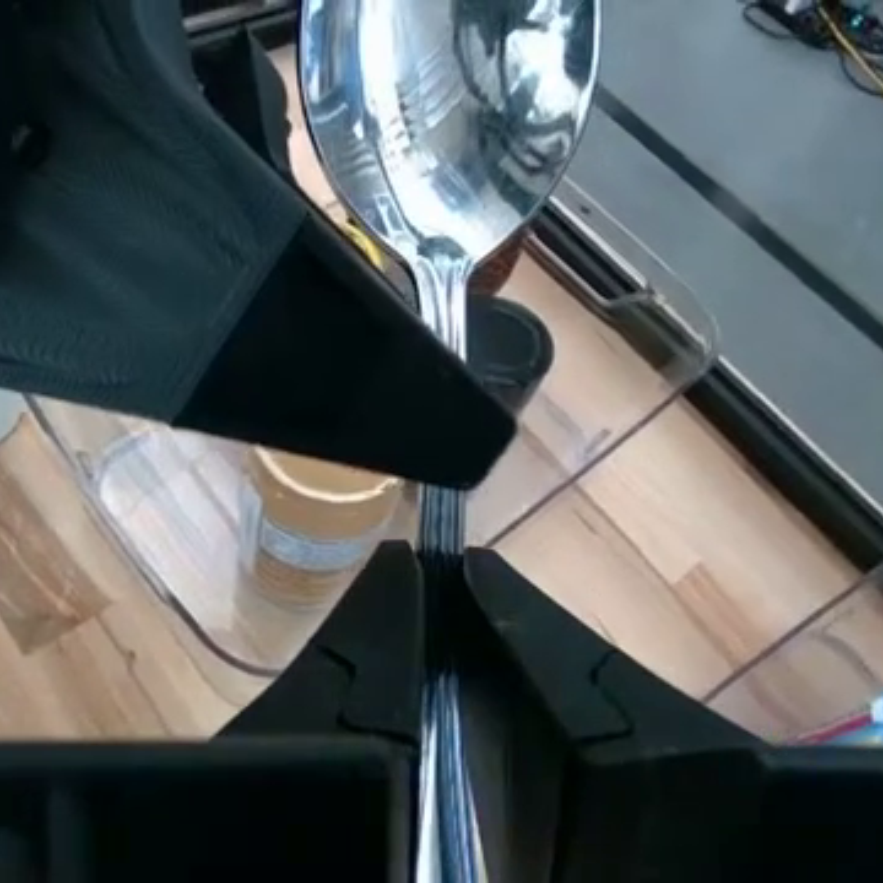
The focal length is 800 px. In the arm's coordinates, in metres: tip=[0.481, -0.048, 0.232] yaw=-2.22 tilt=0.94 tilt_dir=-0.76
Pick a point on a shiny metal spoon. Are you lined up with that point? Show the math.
Shiny metal spoon: pixel (454, 111)
Spot straight below the gripper: (441, 580)
Offset right in the picture ≈ -0.003 m
Offset up in the picture ≈ 0.050 m
Picture right, in the arm's axes = (cos(yaw), sin(yaw)) = (cos(-2.22), sin(-2.22)) = (-0.605, -0.797)
Picture up, in the arm's axes = (-sin(yaw), cos(yaw)) = (0.797, -0.605)
Move = offset right × picture right + offset up × picture up = -0.003 × (-0.605, -0.797) + 0.050 × (0.797, -0.605) = (0.042, -0.028) m
New position = tip + move = (0.481, -0.048) + (0.042, -0.028) = (0.523, -0.076) m
Length of the move = √(0.042² + (-0.028)²) = 0.050 m
Lined up (within 0.02 m)? 0.050 ≥ 0.02, so no
